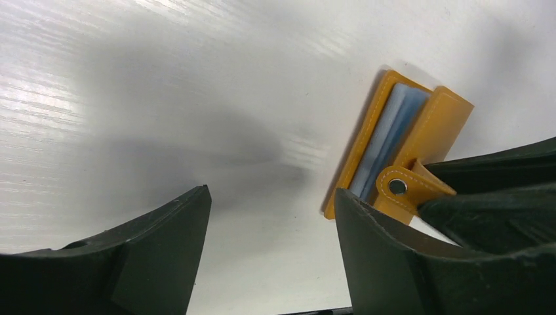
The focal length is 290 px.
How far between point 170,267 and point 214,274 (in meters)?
0.09

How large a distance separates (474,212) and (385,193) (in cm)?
4.2

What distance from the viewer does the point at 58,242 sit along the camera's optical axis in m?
0.14

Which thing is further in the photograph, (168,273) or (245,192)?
(245,192)

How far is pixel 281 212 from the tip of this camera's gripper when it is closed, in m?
0.04

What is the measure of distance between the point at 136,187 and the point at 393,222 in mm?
118

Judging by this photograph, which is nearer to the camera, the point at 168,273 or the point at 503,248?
the point at 168,273

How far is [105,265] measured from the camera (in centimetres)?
6.3

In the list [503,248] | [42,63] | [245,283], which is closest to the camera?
[42,63]

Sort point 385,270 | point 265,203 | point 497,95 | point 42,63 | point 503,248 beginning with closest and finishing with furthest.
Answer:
point 385,270
point 42,63
point 503,248
point 265,203
point 497,95

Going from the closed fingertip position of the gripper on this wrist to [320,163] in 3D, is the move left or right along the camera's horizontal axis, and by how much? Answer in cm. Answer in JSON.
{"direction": "right", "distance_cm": 3.0}

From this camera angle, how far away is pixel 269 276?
20.4 cm

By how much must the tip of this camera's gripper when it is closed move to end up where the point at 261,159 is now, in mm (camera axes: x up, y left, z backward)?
(17, 7, -13)

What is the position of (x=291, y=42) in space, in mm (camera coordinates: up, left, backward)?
(59, -5, -143)

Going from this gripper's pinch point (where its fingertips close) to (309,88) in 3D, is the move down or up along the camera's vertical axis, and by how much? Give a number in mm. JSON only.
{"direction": "up", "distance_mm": 56}

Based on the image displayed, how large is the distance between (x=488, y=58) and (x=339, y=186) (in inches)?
5.87

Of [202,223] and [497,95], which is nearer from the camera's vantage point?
[202,223]

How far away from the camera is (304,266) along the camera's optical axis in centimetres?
21.5

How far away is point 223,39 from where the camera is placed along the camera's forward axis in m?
0.13

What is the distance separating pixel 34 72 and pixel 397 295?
0.14 metres

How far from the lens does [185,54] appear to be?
0.412 ft

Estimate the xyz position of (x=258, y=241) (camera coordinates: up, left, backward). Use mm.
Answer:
(-52, 16, -186)

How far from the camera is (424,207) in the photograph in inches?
5.60

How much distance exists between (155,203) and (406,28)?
0.17 metres

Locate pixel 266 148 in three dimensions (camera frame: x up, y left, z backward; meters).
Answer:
(0.007, 0.009, -0.161)

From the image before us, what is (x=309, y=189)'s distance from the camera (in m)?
0.19

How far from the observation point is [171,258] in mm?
99
